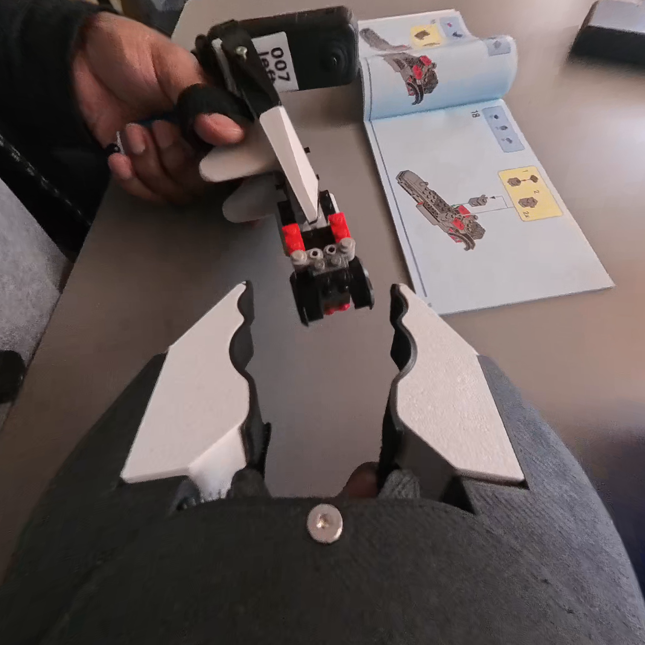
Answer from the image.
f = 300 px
Q1. Distance from camera to the surface at x=151, y=328: does it exceed 50 centimetres?
A) No
B) Yes
A1. A

Q2. Given the surface at x=257, y=160 and the surface at x=19, y=63, return the one closer to the camera.
A) the surface at x=19, y=63
B) the surface at x=257, y=160
A2. B

Q3. Which is farther away in this picture, the surface at x=316, y=262 or the surface at x=493, y=58?
A) the surface at x=316, y=262
B) the surface at x=493, y=58
A3. B

Q4. The surface at x=351, y=99 — depth?
A) 16.6 centimetres
B) 28.8 centimetres
A4. B

Q5. Give the 3D distance separating the surface at x=257, y=160 and the surface at x=351, y=99.
A) 18.2 centimetres
B) 3.8 centimetres
C) 8.3 centimetres
A5. A

Q6. distance from camera to the surface at x=350, y=75?
A) 68.8 centimetres
B) 40.2 centimetres
C) 23.5 centimetres
A6. C

